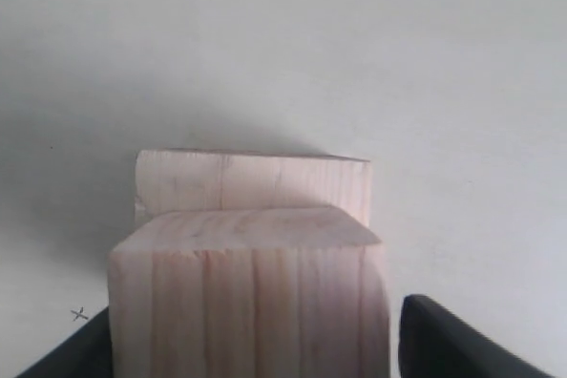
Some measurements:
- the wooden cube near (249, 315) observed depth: 10 cm.
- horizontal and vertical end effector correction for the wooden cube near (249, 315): 0 cm left / 2 cm up.
